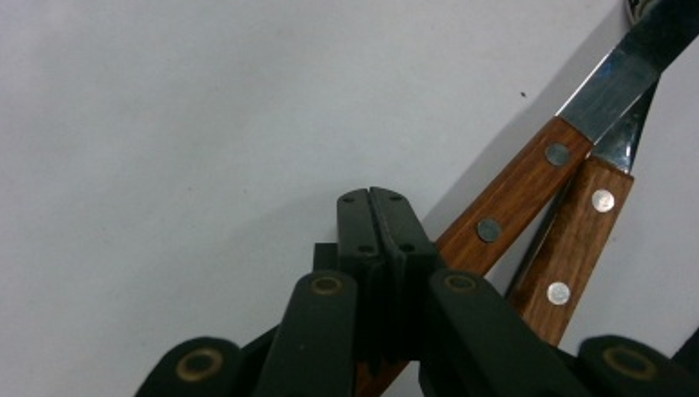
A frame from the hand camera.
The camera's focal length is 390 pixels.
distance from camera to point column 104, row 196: 0.108 meters
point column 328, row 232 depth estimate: 0.112 meters
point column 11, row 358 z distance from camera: 0.102 meters
